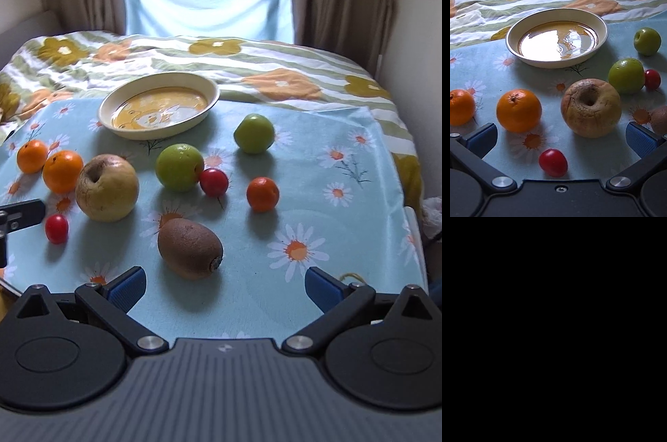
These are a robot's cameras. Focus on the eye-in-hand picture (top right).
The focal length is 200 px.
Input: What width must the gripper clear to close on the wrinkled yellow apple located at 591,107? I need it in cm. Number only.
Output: 7.0
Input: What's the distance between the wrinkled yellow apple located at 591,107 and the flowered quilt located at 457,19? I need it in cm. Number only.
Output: 102.7
